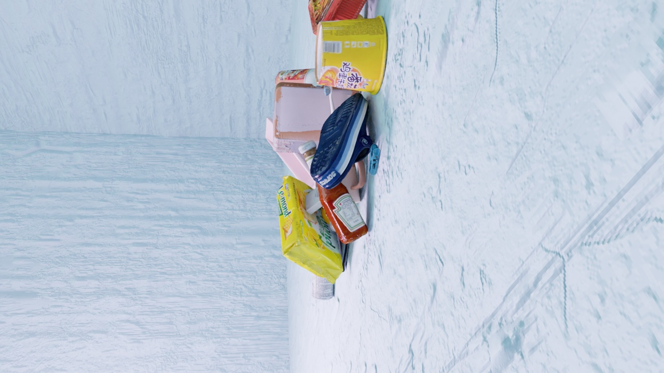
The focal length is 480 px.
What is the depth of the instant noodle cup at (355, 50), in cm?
85.0
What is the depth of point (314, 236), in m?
1.069
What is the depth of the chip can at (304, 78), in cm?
122.9
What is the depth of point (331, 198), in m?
0.873
